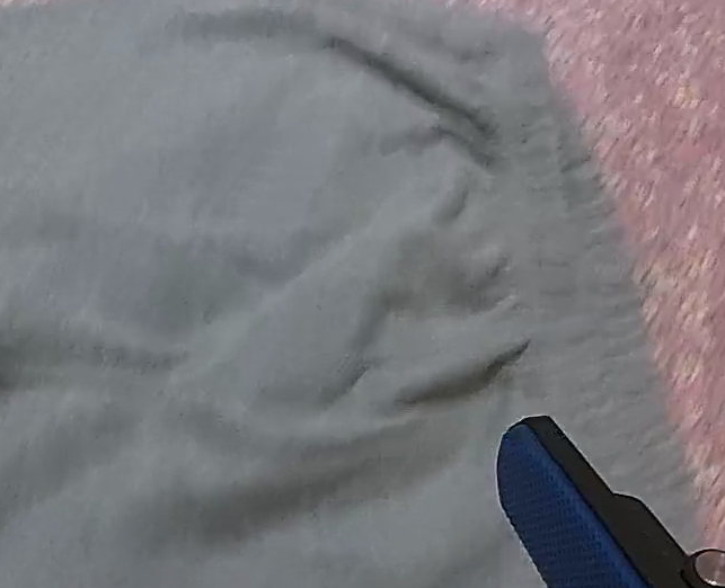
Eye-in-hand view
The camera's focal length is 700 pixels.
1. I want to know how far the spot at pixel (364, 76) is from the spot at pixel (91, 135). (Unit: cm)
10.6
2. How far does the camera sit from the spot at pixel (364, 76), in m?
0.257
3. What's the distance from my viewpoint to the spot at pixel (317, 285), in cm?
21.1
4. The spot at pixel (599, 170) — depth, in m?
0.239
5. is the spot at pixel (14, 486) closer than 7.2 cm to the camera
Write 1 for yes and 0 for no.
0
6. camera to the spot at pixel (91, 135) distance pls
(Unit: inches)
9.4
